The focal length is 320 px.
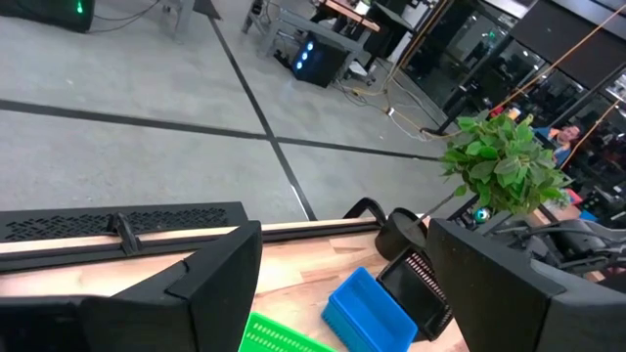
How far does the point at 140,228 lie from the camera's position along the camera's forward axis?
0.779 meters

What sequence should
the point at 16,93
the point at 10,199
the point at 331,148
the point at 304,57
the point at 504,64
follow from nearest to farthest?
the point at 10,199, the point at 16,93, the point at 331,148, the point at 304,57, the point at 504,64

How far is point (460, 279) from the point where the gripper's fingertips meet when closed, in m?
0.038

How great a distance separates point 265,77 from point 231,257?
10.347 ft

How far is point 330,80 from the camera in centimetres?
363.2

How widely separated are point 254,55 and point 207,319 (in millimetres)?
3504

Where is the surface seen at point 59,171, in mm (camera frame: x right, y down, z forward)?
(-1088, -32, 1326)

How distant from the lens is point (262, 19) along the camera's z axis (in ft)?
11.893

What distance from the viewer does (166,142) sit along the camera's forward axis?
5.824ft

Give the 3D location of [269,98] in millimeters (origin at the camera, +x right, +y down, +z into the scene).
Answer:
(-411, -713, 2790)

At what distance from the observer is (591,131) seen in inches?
141.73

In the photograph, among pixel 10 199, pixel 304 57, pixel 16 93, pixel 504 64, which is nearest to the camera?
pixel 10 199

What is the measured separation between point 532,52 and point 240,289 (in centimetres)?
486.9

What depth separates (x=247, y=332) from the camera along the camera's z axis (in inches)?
17.69

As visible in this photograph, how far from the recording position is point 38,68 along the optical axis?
1646mm

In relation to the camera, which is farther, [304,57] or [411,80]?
[411,80]

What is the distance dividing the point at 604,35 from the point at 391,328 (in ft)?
14.805

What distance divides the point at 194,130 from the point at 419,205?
2028mm

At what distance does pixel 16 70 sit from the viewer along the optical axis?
1.562 meters

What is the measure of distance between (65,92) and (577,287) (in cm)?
212.7

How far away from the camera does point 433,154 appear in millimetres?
4111

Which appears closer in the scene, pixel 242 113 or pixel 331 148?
pixel 242 113

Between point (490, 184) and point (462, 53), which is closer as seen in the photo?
point (490, 184)

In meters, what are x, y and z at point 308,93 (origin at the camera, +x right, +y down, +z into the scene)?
(-0.079, -0.901, 3.327)

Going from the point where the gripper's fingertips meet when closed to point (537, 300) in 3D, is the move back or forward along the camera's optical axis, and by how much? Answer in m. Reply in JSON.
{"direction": "back", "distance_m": 0.049}

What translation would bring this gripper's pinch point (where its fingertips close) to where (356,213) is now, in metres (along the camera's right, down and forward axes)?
(0.102, 0.077, 0.776)

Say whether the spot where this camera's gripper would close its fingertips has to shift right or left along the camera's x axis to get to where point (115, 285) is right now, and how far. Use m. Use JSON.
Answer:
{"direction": "left", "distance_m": 0.288}
